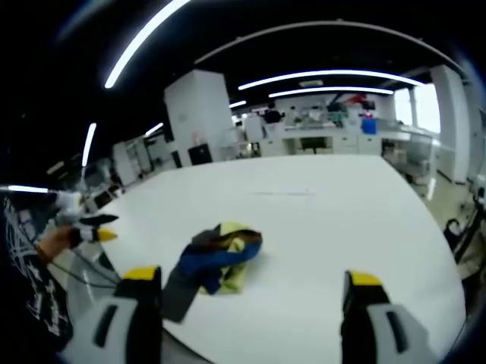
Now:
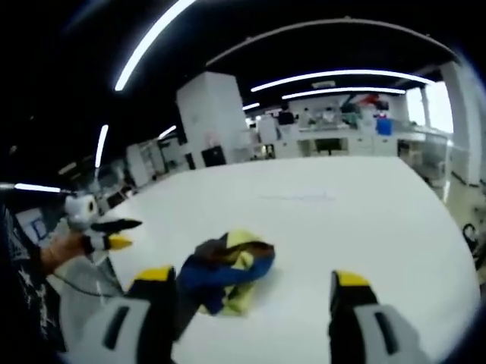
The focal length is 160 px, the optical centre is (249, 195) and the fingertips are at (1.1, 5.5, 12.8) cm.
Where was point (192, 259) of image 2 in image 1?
[190, 248]
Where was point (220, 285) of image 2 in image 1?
[217, 267]
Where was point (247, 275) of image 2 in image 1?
[240, 257]
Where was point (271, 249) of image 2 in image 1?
[259, 236]
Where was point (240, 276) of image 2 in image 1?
[234, 258]
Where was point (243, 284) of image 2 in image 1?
[237, 265]
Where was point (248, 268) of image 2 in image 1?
[240, 251]
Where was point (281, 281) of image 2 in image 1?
[269, 264]
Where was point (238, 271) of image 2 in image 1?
[233, 254]
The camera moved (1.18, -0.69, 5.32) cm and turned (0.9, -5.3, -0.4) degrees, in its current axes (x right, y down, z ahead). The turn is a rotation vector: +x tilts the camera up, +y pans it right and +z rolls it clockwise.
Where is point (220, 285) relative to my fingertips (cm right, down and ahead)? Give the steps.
In image 1: (217, 267)
Lens distortion: too large to triangulate
Depth by eye ≈ 23.2 cm
Right of the camera ≈ -4.8 cm
Down from the camera ≈ 14.9 cm
Offset = (right, down, depth) − fingertips = (-4.8, 14.9, 23.2) − (1.1, 5.5, 12.8) = (-5.9, 9.4, 10.4) cm
Would closing now pinch that exact spot? no
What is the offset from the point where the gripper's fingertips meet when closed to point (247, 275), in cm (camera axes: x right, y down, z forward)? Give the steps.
In image 1: (240, 257)
Lens distortion: too large to triangulate
Depth by eye ≈ 23.9 cm
Right of the camera ≈ -0.4 cm
Down from the camera ≈ 13.1 cm
Offset = (right, down, depth) − fingertips = (-0.4, 13.1, 23.9) − (1.1, 5.5, 12.8) = (-1.5, 7.6, 11.1) cm
Would closing now pinch that exact spot? no
